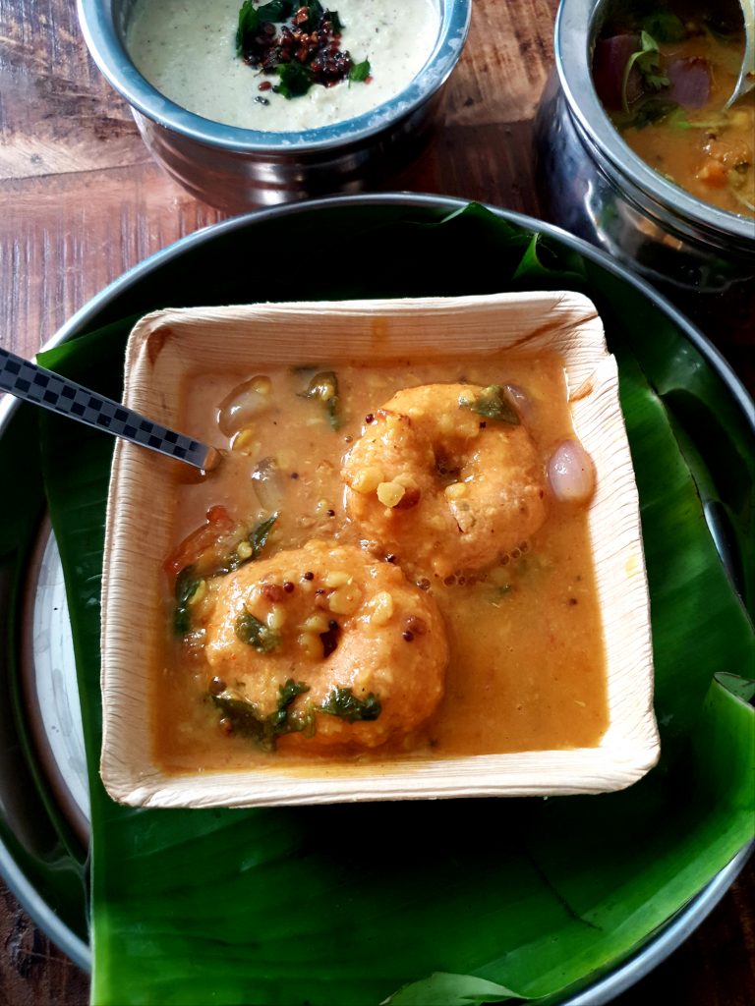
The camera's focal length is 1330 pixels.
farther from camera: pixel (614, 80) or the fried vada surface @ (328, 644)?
Pixel (614, 80)
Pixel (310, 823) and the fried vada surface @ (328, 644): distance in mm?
61 millimeters
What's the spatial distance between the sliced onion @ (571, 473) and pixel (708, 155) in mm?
157 millimeters
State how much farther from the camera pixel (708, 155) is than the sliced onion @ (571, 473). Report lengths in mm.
87 millimeters
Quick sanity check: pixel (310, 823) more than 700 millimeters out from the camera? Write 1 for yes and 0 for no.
0
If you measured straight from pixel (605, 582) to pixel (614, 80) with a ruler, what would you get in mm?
192 millimeters
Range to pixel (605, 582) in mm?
383 millimeters
